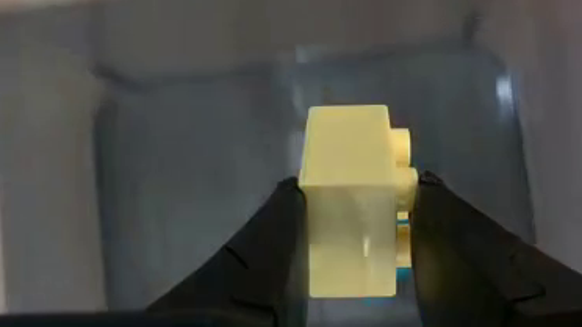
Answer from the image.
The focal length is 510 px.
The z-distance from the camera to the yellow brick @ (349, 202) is 0.102 meters.
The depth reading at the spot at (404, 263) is 0.110 meters.
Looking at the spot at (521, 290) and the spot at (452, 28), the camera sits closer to the spot at (521, 290).
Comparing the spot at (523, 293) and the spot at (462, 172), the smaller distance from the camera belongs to the spot at (523, 293).
